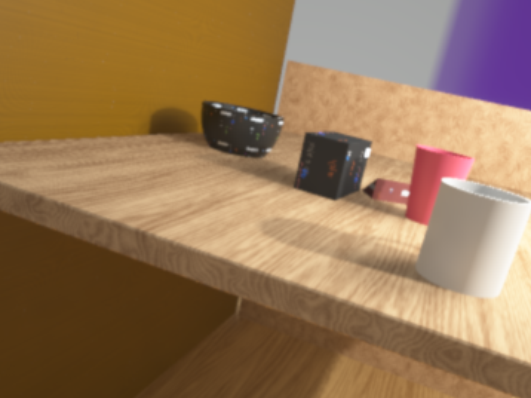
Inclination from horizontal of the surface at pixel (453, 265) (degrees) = 90 deg
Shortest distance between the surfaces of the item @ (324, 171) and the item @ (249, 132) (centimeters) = 12.9 centimeters
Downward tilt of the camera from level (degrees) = 14 deg
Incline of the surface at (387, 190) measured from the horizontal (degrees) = 90 deg
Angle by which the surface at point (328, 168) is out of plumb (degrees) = 0 deg
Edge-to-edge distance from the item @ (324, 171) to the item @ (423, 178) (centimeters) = 8.7 centimeters
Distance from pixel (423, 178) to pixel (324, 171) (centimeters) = 14.4 centimeters
